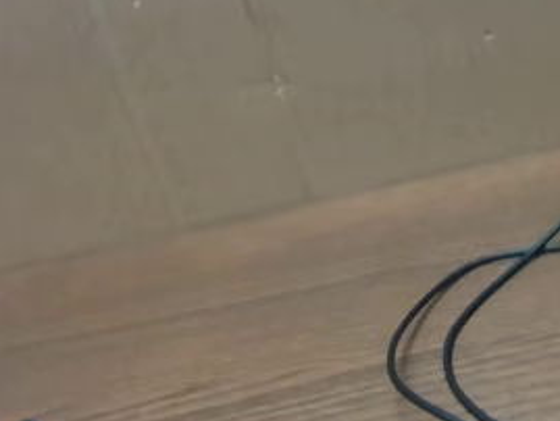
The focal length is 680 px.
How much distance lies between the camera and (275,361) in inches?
17.60

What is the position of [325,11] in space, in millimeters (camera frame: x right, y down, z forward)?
(41, -172, 583)

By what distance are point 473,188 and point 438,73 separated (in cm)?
10.6

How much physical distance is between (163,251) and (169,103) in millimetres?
143

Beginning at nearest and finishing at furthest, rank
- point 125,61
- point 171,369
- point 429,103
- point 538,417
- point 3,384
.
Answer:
point 538,417, point 171,369, point 3,384, point 429,103, point 125,61

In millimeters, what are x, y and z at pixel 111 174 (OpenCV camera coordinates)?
(-166, -36, 701)

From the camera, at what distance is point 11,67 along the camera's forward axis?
675 mm

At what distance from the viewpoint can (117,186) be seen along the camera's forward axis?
70.6cm

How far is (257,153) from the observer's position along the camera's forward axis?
0.66 metres

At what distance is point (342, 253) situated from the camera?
54.6cm

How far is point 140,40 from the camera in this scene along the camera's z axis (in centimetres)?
63.4

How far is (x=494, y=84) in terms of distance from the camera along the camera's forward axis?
57.5cm

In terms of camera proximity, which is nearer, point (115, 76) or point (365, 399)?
point (365, 399)

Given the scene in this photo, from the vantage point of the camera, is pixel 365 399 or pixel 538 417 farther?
pixel 365 399

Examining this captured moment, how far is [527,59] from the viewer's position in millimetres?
559

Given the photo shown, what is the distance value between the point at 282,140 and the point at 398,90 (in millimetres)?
120

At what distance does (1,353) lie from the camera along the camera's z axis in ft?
1.96

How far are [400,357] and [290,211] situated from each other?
0.921 ft

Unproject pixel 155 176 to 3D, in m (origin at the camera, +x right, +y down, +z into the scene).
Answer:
(-0.122, -0.034, 0.691)

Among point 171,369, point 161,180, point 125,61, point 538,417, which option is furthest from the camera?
point 161,180

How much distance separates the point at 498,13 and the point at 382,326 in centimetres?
28.9

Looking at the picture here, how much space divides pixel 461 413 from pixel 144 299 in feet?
1.07

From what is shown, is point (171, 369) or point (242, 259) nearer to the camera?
point (171, 369)
